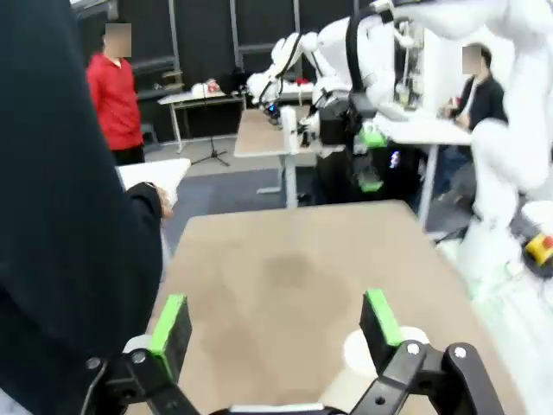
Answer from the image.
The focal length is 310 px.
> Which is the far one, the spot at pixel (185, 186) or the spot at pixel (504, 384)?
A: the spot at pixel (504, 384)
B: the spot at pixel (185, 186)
B
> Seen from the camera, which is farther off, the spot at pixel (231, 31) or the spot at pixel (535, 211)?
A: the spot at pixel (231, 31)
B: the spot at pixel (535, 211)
A
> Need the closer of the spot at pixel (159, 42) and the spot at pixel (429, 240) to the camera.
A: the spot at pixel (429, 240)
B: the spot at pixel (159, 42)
A
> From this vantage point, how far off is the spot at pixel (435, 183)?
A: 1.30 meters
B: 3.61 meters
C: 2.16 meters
C
